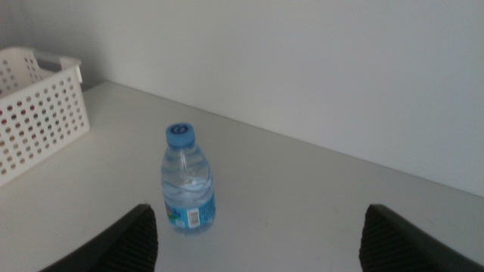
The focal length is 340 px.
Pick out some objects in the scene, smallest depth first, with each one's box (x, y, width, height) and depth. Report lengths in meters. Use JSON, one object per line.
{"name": "clear plastic water bottle", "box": [162, 123, 54, 107], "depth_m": 0.393}
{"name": "white plastic basket", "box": [0, 48, 90, 138], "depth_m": 0.545}

